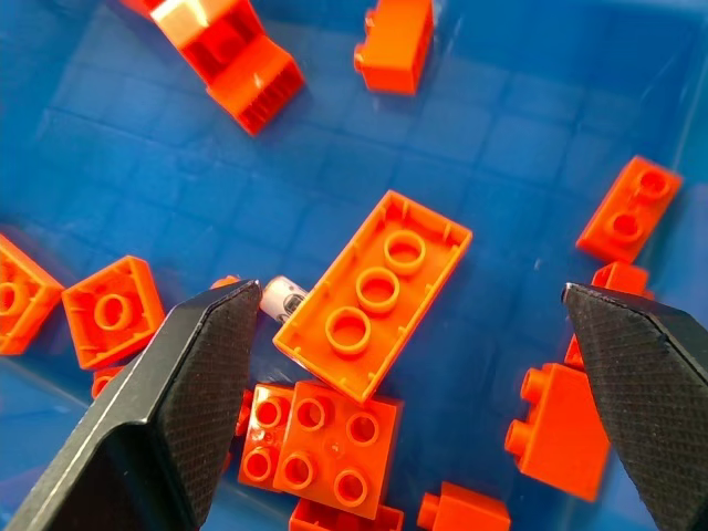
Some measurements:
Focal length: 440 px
The z-distance from the camera to the orange brick at (374, 294) is 5 inches.
